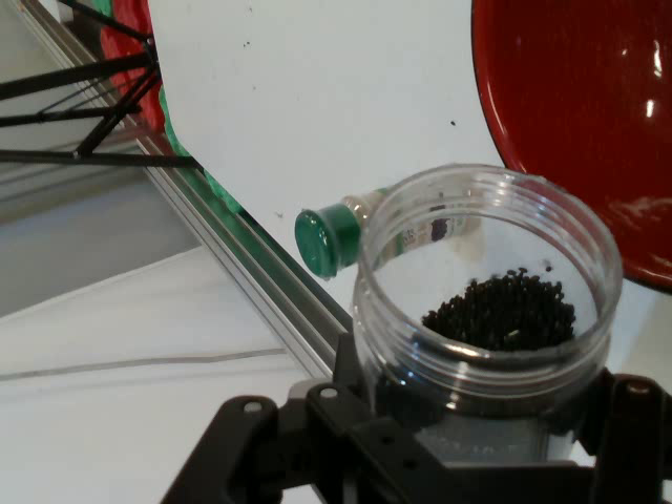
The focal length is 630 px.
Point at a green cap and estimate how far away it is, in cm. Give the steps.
Position in the image: (328, 231)
Endpoints: (322, 209), (335, 273)
Span in the image = √((335 - 322)² + (273 - 209)²) = 65 px
Physical span ≈ 3.4 cm
Depth = focal length · physical span / span in the image = 630 · 3.4 / 65 = 33.0 cm
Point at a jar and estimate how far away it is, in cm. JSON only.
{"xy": [481, 406], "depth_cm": 13.7}
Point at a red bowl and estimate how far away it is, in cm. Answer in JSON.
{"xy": [574, 72], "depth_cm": 24.6}
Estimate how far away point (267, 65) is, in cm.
54.0
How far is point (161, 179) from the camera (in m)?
1.08
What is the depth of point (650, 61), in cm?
24.0
